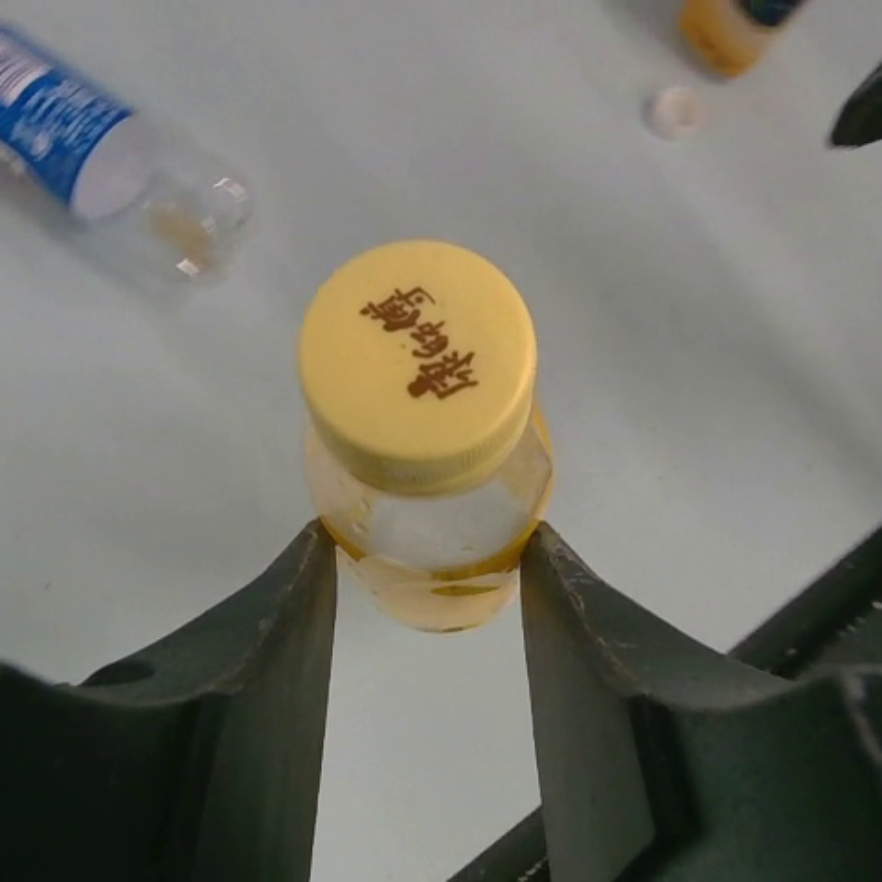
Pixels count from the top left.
**Question:** From the yellow cap located at (418, 357), how far is the yellow plastic bottle located at (429, 463)?
**Answer:** As the crow flies, the yellow cap located at (418, 357) to the yellow plastic bottle located at (429, 463) is 1.3 cm.

**Question:** How wide is the yellow cap, for grasping purposes?
**Answer:** A gripper closing on the yellow cap needs an opening of about 2.9 cm.

**Question:** Checking: how far is the yellow cap from my camera right now?
**Answer:** The range from the camera to the yellow cap is 8.8 cm.

